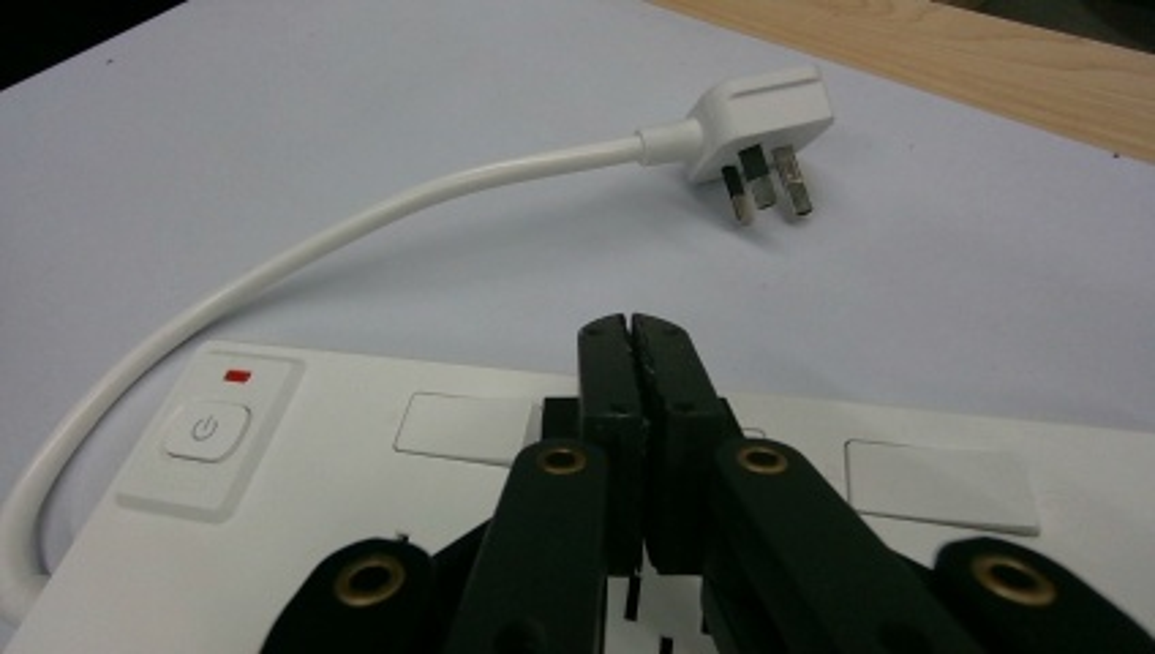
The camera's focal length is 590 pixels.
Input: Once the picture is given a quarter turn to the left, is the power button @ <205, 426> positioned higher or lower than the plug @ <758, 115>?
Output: lower
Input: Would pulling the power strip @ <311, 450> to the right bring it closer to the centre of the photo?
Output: yes
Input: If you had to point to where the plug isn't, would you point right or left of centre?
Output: left
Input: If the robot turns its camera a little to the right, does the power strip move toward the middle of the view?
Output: no
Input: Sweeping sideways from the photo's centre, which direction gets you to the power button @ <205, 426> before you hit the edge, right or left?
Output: left
